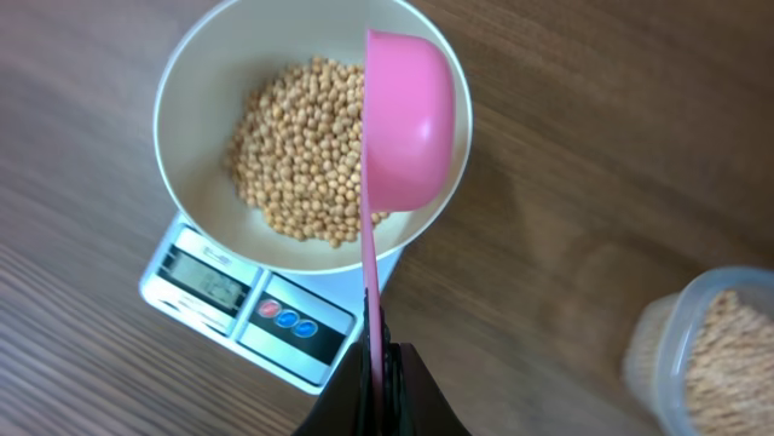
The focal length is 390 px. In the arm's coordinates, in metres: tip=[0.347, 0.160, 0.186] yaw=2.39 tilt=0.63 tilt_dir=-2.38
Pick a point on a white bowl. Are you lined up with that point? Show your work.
White bowl: pixel (256, 35)
Where the gripper would land if lowered vertically: (382, 361)
Error right in the picture ≈ -0.074 m
Error up in the picture ≈ 0.172 m
Picture right, in the arm's axes = (cos(yaw), sin(yaw)) = (cos(2.39), sin(2.39)) = (-0.731, 0.683)
Picture up, in the arm's axes = (-sin(yaw), cos(yaw)) = (-0.683, -0.731)
Move = error right × picture right + error up × picture up = -0.074 × (-0.731, 0.683) + 0.172 × (-0.683, -0.731) = (-0.063, -0.176) m
Goal = tip + move = (0.347, 0.160) + (-0.063, -0.176) = (0.284, -0.016) m
Length of the move = √((-0.063)² + (-0.176)²) = 0.187 m
Lined up (within 0.02 m)? 0.187 ≥ 0.02, so no
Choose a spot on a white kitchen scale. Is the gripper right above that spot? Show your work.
White kitchen scale: pixel (281, 316)
Where the gripper would land if lowered vertically: (382, 361)
Error right in the picture ≈ -0.063 m
Error up in the picture ≈ 0.003 m
Picture right, in the arm's axes = (cos(yaw), sin(yaw)) = (cos(2.39), sin(2.39)) = (-0.731, 0.683)
Picture up, in the arm's axes = (-sin(yaw), cos(yaw)) = (-0.683, -0.731)
Move = error right × picture right + error up × picture up = -0.063 × (-0.731, 0.683) + 0.003 × (-0.683, -0.731) = (0.044, -0.045) m
Goal = tip + move = (0.347, 0.160) + (0.044, -0.045) = (0.391, 0.115) m
Length of the move = √(0.044² + (-0.045)²) = 0.063 m
Lined up (within 0.02 m)? 0.063 ≥ 0.02, so no
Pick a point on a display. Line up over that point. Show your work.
Display: pixel (191, 273)
Where the gripper would land if lowered vertically: (382, 361)
Error right in the picture ≈ -0.127 m
Error up in the picture ≈ 0.032 m
Picture right, in the arm's axes = (cos(yaw), sin(yaw)) = (cos(2.39), sin(2.39)) = (-0.731, 0.683)
Picture up, in the arm's axes = (-sin(yaw), cos(yaw)) = (-0.683, -0.731)
Move = error right × picture right + error up × picture up = -0.127 × (-0.731, 0.683) + 0.032 × (-0.683, -0.731) = (0.071, -0.110) m
Goal = tip + move = (0.347, 0.160) + (0.071, -0.110) = (0.418, 0.050) m
Length of the move = √(0.071² + (-0.110)²) = 0.131 m
Lined up to begin with (within 0.02 m)? 0.131 ≥ 0.02, so no
